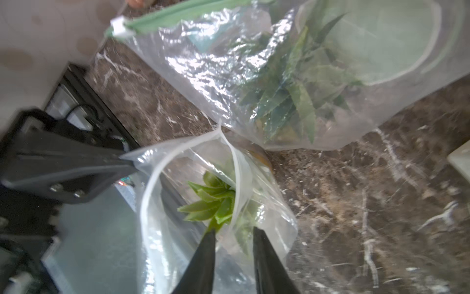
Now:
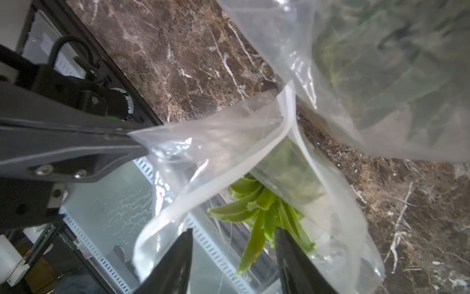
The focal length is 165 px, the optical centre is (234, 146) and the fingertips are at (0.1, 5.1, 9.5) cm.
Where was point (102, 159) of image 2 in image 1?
[96, 180]
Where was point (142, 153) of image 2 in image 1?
[128, 171]
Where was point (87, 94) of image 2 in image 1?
[87, 136]
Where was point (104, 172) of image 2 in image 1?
[97, 191]
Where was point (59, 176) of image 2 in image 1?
[64, 193]
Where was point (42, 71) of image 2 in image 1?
[59, 123]
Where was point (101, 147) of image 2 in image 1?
[100, 167]
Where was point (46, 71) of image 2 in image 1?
[62, 122]
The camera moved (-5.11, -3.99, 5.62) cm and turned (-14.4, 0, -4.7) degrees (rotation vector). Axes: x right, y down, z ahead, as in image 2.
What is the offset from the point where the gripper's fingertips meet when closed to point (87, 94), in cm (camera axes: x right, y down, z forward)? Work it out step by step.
Same point in image 1: (87, 136)
Lens distortion: small, but non-square pixels can throw off triangulation
Depth ≈ 14.1 cm
Right of the camera ≈ -12.6 cm
Down from the camera ≈ -4.1 cm
From the fingertips = (right, down, depth) - fingertips = (-12.6, -4.1, 14.1) - (0.1, 5.1, 9.5) = (-12.7, -9.2, 4.6) cm
Between the fingers? no
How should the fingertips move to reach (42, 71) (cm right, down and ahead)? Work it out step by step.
Same point in image 1: (59, 123)
Lens distortion: small
With the camera's turn undone = (59, 123) rotated by (14.4, 0, 4.7) degrees = (49, 62)
Disparity in y = 62 - 71 = -9 px, too small to triangulate
Depth ≈ 11.8 cm
Right of the camera ≈ -13.8 cm
Down from the camera ≈ -5.0 cm
From the fingertips = (right, down, depth) - fingertips = (-13.8, -5.0, 11.8) - (0.1, 5.1, 9.5) = (-13.9, -10.1, 2.3) cm
Between the fingers? no
